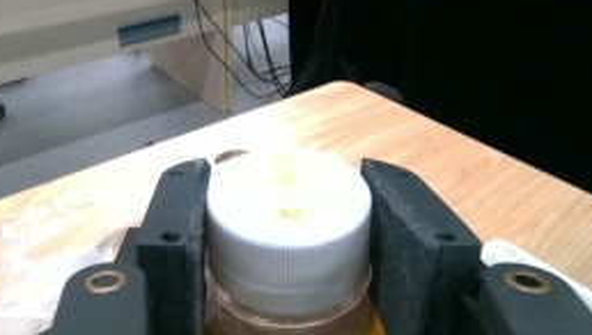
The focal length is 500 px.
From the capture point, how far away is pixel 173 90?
78.16 inches

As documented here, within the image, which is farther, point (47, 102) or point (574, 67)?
point (47, 102)

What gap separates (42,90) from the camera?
1937mm

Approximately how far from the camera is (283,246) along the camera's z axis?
79 mm

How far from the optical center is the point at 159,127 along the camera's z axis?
174.7 cm

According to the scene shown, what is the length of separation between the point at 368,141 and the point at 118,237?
32.9 centimetres

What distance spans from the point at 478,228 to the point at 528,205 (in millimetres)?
72

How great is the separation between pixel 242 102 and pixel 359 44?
495mm

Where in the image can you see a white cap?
[287,207]

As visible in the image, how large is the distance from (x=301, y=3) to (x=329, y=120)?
98.5 centimetres

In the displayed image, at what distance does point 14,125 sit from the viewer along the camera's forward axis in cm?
170.7

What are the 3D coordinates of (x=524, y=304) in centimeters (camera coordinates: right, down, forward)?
(2.8, 1.7, 6.6)

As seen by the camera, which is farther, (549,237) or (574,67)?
(574,67)

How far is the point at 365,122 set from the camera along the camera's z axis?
0.632 m

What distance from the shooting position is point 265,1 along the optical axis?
5.757 ft

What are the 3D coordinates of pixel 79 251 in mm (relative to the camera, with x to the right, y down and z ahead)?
(-158, 61, 344)

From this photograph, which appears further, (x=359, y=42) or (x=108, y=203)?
(x=359, y=42)

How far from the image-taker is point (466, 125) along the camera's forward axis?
1570 millimetres
